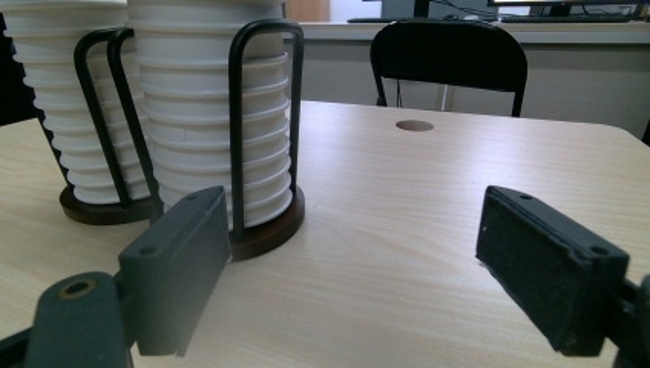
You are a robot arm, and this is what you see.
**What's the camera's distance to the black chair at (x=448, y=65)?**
905 mm

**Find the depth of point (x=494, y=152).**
354 mm

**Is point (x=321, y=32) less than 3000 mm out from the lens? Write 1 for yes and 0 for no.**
1

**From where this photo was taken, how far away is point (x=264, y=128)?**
190 mm

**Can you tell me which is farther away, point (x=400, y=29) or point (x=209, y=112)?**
point (x=400, y=29)

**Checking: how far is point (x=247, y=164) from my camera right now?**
189 mm

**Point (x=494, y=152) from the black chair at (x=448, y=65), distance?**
642 mm

